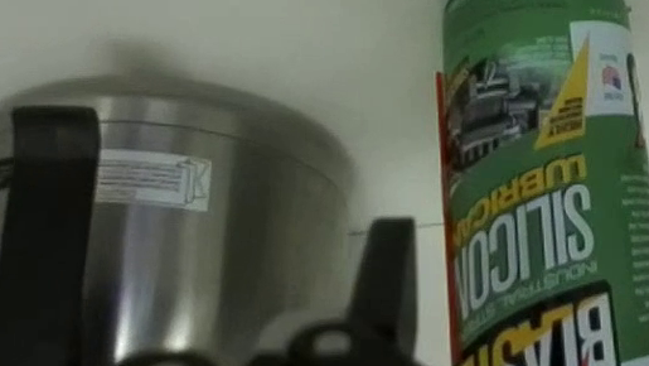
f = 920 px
Camera-to-point (333, 134) range? [millimetres]
=> Roughly 405 millimeters.
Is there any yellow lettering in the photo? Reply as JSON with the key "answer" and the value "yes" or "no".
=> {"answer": "yes"}
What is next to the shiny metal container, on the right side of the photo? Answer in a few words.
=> A green silicone lubricant can
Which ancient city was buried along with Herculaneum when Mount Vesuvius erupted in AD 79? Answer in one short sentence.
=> Pompeii was buried in that eruption.
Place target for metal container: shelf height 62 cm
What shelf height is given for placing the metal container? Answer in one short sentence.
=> The given shelf height is 62 cm.
Please tell me the depth of the point located at (545, 211) as seen from the camera. [millimetres]
=> Roughly 251 millimeters.
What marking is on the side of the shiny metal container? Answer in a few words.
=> A white label with print
Please determine how far apart the point located at (545, 211) and point (608, 227) are. [millimetres]
=> Roughly 18 millimeters.
